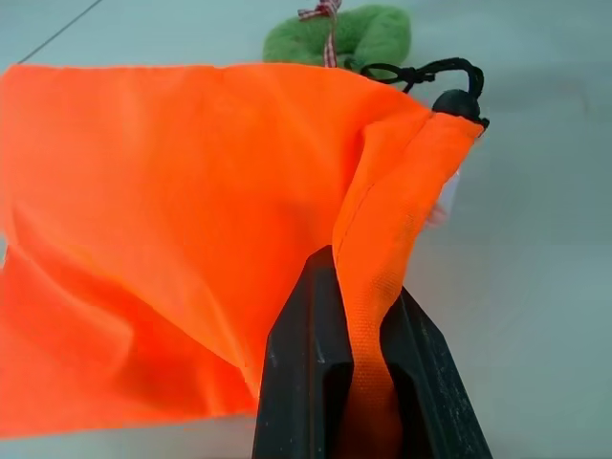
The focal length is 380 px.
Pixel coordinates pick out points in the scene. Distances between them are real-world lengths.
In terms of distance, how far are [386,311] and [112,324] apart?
0.10 meters

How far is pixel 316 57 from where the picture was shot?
0.620 feet

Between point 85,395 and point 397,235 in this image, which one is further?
point 85,395

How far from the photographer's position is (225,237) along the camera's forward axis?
0.10 meters

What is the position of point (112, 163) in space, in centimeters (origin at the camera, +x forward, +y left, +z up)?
(11.7, 6.0, 2.1)

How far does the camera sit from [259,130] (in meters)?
0.12

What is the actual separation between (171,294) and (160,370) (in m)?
0.03

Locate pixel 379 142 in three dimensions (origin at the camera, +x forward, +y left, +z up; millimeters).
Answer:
(94, -18, 22)

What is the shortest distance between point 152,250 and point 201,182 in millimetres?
24

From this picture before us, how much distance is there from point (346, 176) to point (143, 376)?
0.285 ft

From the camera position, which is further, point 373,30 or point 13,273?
point 373,30

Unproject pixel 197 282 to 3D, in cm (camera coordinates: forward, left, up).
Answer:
(9.8, 2.8, -1.3)

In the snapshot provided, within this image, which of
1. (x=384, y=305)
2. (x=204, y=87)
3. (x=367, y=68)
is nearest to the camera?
(x=384, y=305)

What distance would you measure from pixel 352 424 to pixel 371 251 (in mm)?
29

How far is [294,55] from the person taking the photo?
0.19m

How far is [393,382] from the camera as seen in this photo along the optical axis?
6.1 cm

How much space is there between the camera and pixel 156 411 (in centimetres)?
11.4

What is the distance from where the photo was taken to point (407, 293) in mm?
70

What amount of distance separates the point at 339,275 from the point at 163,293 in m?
0.06

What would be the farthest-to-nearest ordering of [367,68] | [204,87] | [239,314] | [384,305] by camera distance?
1. [367,68]
2. [204,87]
3. [239,314]
4. [384,305]

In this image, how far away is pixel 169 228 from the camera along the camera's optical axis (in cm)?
10.4

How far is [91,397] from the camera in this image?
120 mm

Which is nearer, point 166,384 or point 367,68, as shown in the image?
point 166,384
